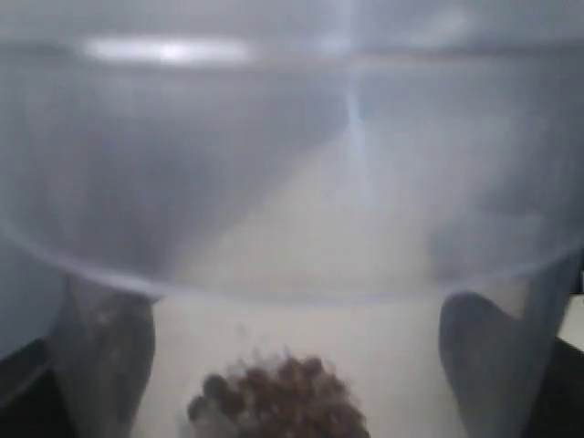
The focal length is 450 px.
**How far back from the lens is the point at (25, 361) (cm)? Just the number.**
8.0

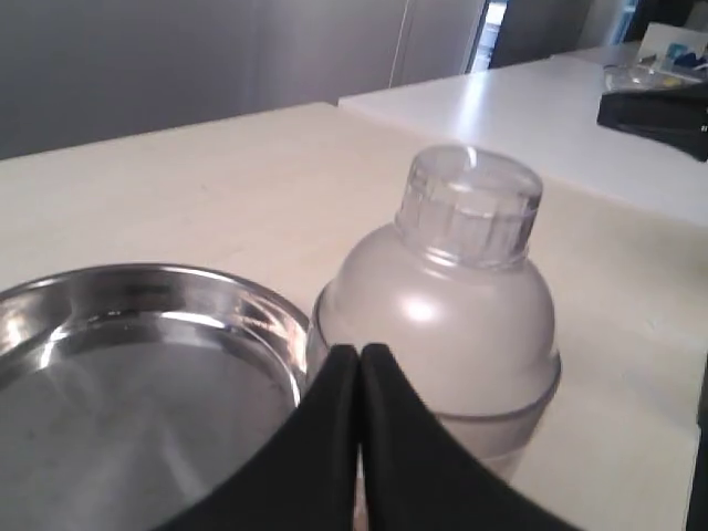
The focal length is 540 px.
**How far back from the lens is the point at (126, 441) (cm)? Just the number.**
31.0

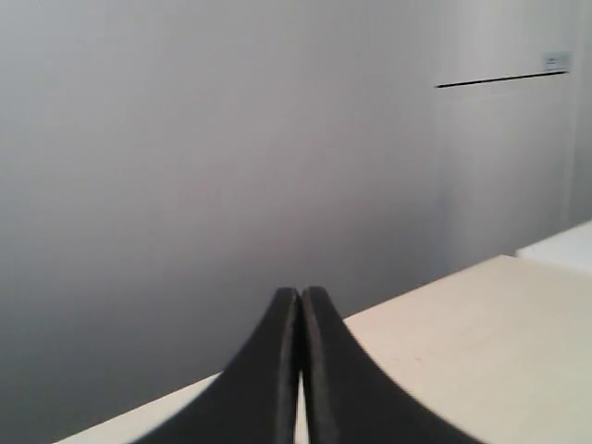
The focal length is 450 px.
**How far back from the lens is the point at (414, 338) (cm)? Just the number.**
72.5

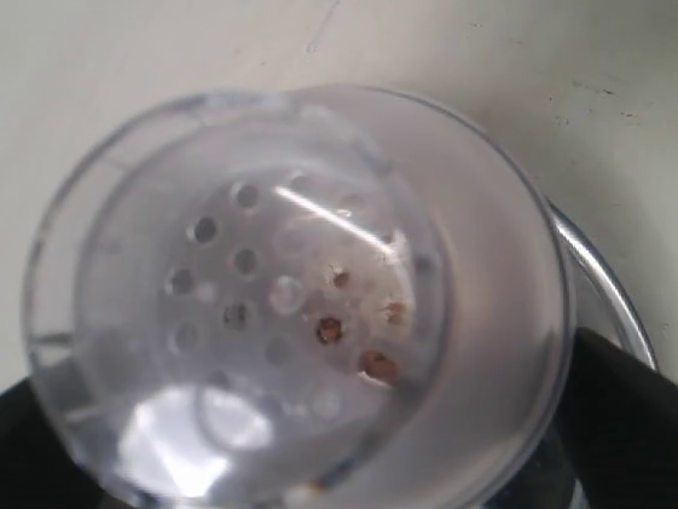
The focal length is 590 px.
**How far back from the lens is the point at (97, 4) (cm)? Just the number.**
33.5

